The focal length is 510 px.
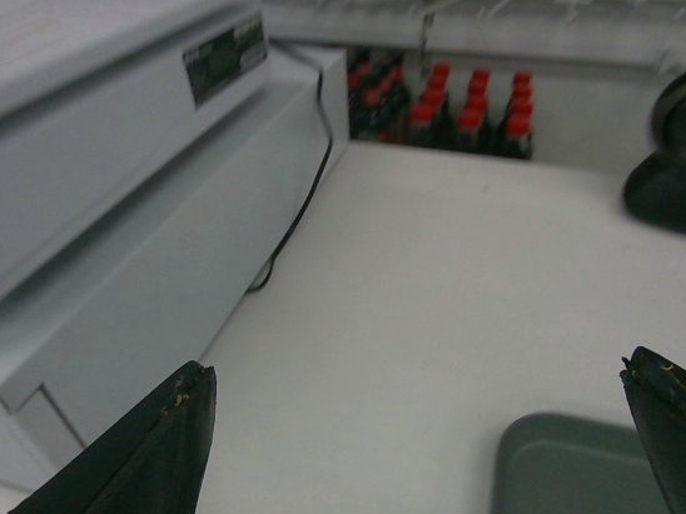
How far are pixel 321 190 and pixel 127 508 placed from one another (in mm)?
457

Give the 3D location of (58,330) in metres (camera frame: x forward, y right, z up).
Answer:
(0.222, -0.122, -0.032)

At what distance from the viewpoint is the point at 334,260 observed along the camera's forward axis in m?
0.429

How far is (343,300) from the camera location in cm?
39.0

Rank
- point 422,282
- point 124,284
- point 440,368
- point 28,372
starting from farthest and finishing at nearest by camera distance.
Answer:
point 422,282
point 440,368
point 124,284
point 28,372

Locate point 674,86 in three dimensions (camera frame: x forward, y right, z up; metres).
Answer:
(0.402, 0.274, 0.142)

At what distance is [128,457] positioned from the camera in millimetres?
73

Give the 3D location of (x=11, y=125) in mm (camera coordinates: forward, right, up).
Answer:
(207, -132, 53)

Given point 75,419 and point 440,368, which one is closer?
point 75,419

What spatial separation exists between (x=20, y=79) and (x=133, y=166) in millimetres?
71

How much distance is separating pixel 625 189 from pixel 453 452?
32.0 cm

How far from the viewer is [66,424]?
236 millimetres

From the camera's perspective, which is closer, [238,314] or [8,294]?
[8,294]

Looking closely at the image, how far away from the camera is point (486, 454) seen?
28.0 cm

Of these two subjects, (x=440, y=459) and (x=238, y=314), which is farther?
(x=238, y=314)

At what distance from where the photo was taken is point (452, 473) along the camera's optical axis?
27.3 centimetres

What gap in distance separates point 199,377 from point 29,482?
21.9 cm

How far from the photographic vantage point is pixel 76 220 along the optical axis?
0.778 feet

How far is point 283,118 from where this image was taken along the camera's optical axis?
399mm

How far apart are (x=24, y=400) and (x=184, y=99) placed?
0.181 m

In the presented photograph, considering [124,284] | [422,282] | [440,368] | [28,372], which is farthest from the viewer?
[422,282]

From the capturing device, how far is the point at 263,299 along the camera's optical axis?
39.3 centimetres

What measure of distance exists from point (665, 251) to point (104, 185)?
17.01 inches
